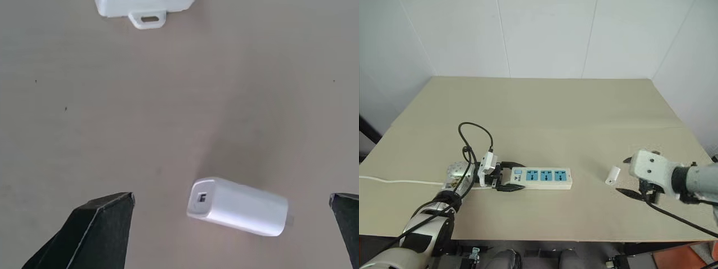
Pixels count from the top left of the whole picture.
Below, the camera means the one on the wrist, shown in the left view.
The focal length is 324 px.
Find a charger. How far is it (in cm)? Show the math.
Position in the image: (238, 207)
Edges: (190, 193), (286, 218)
Size in the image = √((286 − 190)² + (218 − 193)²) = 99 px
True size ≈ 6.1 cm
Depth = focal length × true size / size in the image = 324 × 6.1 / 99 = 20.0 cm
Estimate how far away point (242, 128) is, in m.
0.231
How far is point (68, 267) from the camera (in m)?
0.061
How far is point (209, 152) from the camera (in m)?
0.216
